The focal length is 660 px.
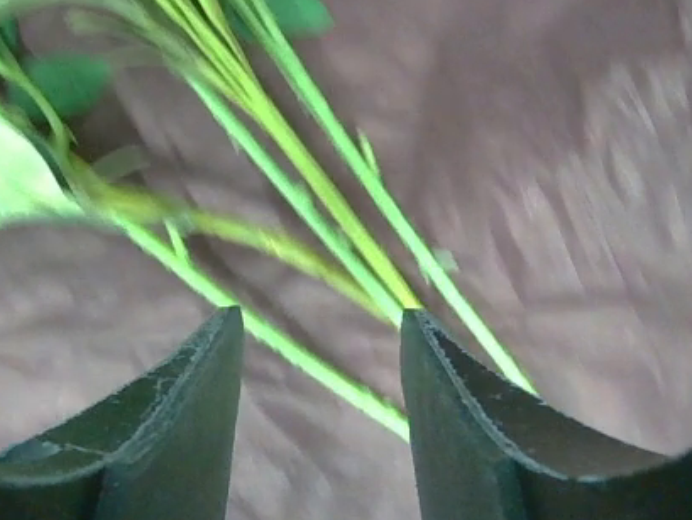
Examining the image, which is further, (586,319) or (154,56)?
(586,319)

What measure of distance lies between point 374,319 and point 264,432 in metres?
0.057

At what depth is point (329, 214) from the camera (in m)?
0.227

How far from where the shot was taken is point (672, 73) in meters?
0.224

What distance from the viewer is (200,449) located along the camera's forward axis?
3.72 inches

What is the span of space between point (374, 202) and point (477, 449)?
0.160 m

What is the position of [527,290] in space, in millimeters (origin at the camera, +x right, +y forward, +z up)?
(64, 236, -11)

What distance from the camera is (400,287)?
22.2 cm

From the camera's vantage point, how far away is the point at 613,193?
0.758 ft

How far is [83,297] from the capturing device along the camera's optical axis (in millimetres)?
230

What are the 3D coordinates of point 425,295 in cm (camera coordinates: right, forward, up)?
(2.8, 23.5, -1.2)

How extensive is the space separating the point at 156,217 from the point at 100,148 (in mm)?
39

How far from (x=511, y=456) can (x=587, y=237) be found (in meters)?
0.179

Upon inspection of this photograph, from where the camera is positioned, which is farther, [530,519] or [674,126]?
[674,126]

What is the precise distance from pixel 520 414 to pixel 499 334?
0.506 ft

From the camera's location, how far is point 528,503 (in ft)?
0.179

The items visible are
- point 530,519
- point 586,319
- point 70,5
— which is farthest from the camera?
point 586,319

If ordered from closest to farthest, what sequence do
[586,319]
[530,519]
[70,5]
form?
[530,519]
[70,5]
[586,319]

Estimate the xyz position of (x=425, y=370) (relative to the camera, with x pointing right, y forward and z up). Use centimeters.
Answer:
(1.3, 11.0, -1.8)

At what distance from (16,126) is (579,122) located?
17.9cm

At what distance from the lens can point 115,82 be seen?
0.218m

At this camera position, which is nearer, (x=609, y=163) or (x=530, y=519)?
(x=530, y=519)

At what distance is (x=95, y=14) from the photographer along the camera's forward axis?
213 mm
